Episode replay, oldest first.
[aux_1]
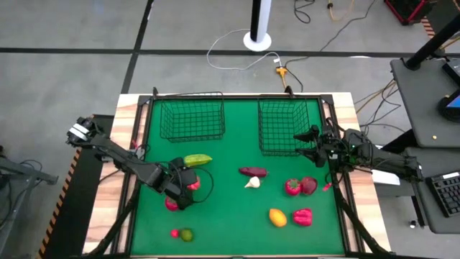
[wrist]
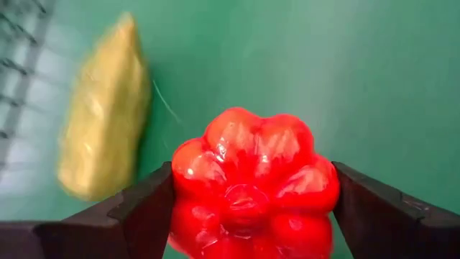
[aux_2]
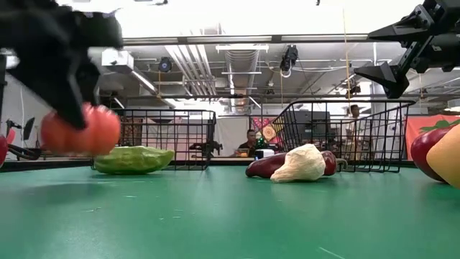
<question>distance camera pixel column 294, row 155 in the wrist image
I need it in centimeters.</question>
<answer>8.3 centimetres</answer>
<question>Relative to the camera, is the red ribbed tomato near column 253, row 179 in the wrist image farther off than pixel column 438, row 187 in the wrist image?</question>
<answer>No</answer>
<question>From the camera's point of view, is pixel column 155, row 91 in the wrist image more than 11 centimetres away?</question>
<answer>Yes</answer>
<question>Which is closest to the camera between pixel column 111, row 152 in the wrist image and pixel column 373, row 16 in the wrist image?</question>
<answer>Pixel column 111, row 152 in the wrist image</answer>
